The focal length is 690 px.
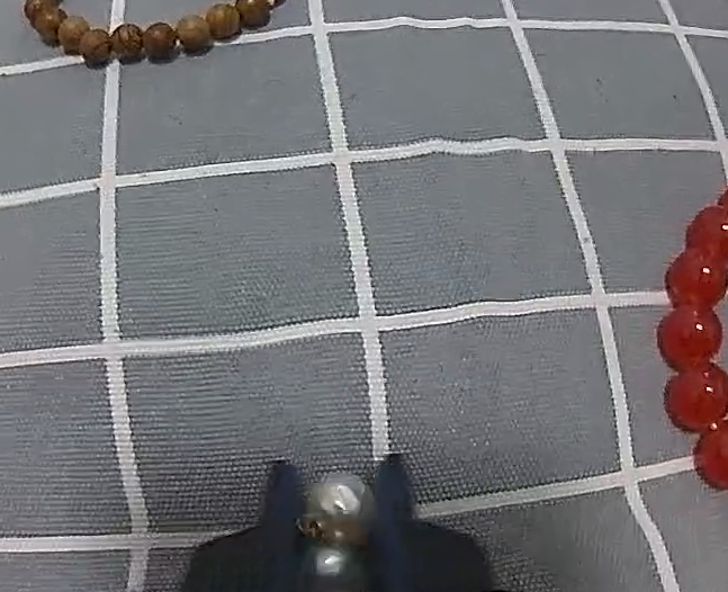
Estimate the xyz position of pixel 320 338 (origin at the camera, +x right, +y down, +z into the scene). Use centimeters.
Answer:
(-0.8, 0.8, 12.8)

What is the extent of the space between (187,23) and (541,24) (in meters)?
0.088

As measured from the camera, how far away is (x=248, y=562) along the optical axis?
0.089 m

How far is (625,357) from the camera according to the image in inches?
5.24

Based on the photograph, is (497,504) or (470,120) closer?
(497,504)

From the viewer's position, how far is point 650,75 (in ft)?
0.529

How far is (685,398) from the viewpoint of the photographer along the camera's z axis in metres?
0.129

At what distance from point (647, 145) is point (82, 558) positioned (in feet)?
0.491

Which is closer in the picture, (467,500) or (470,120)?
(467,500)

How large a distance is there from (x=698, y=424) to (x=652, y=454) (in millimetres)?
12

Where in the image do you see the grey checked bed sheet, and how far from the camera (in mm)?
[452,124], 150 mm

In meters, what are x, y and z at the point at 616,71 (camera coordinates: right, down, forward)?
(0.064, -0.057, 0.161)

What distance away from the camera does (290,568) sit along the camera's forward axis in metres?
0.088

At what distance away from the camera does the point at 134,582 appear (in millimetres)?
108

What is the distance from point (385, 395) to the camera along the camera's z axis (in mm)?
125

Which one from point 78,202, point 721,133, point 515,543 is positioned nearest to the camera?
point 515,543

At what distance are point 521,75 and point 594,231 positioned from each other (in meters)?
0.043

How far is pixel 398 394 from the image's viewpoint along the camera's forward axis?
12.6 cm
